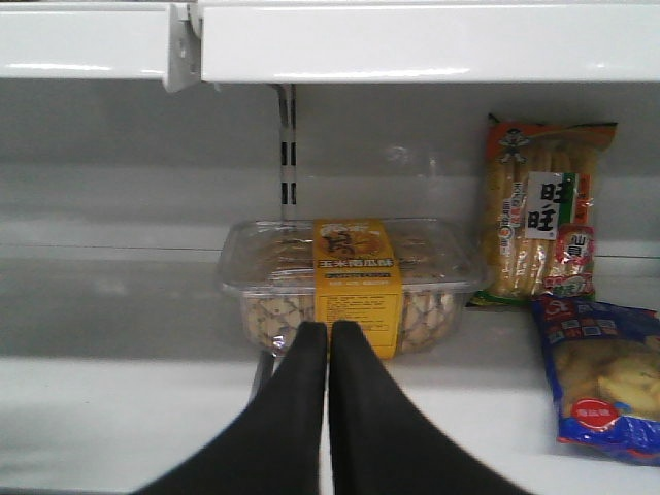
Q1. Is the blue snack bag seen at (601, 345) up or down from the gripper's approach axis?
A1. down

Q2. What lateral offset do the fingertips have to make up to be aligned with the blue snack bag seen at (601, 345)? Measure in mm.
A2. right by 234 mm

